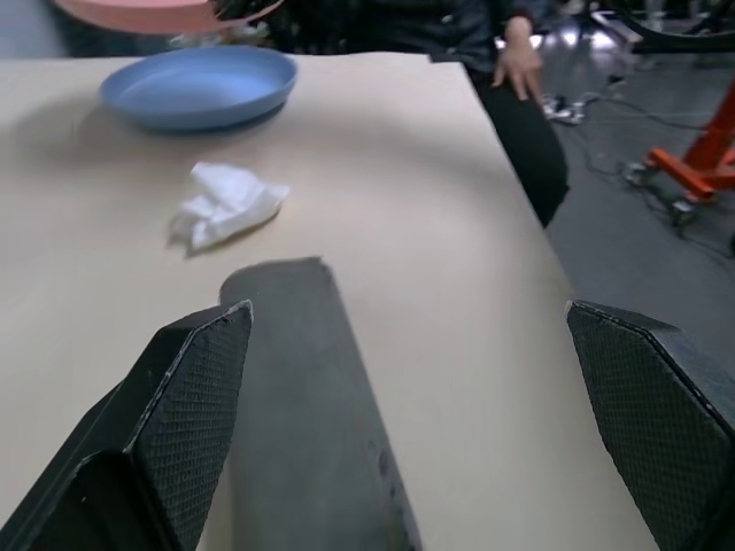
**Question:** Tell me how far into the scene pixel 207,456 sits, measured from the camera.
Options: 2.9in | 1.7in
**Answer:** 2.9in

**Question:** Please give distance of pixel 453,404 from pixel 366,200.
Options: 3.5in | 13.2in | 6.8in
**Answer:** 6.8in

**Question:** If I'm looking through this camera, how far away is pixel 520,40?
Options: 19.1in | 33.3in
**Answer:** 33.3in

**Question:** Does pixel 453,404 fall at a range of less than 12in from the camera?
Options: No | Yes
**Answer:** Yes

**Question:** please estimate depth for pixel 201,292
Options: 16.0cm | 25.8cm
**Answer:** 25.8cm

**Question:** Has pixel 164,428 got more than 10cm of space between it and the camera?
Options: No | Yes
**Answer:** No

